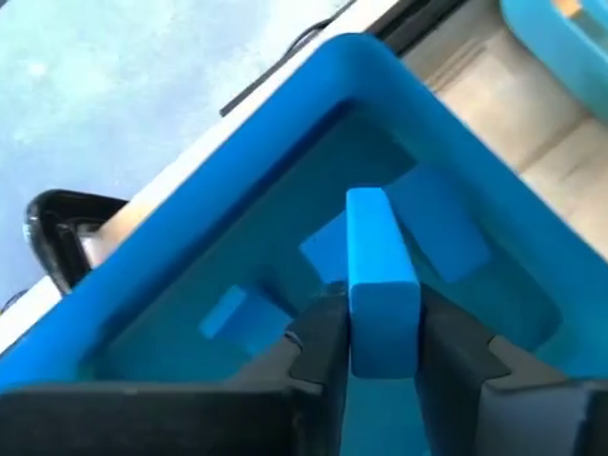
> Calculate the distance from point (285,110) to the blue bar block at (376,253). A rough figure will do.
~115 mm
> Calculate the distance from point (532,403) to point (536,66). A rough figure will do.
~227 mm
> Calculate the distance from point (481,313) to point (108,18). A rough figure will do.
~1413 mm
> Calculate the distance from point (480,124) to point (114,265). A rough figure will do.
~203 mm
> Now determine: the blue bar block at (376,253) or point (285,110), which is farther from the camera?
It would be point (285,110).
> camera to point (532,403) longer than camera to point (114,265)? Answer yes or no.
no
